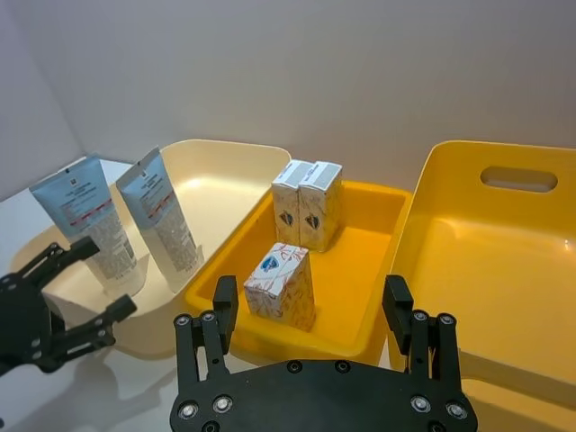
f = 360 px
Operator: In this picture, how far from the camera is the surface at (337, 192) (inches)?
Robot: 17.7 in
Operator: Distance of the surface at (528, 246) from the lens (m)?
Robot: 0.432 m
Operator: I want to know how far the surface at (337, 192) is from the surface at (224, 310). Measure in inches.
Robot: 12.6 in
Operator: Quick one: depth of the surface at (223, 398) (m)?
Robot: 0.112 m
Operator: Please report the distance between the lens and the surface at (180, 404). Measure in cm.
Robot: 10.7 cm
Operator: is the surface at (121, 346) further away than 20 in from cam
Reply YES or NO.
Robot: NO
